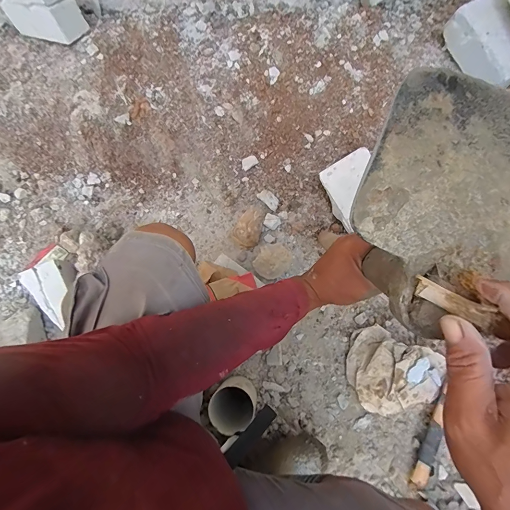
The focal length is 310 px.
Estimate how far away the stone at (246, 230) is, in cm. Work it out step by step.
Edge pixels: (262, 207), (239, 246)
Actual size ≈ 11.6 cm
Apparent size = √((262 - 239)² + (246 - 207)²) = 45 px
Depth = focal length × actual size / apparent size = 310 × 11.6 / 45 = 79.9 cm
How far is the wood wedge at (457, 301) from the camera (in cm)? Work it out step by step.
Edge pixels: (416, 285), (501, 321)
Actual size ≈ 6.5 cm
Apparent size = √((501 - 416)² + (321 - 285)²) = 92 px
Depth = focal length × actual size / apparent size = 310 × 6.5 / 92 = 21.9 cm
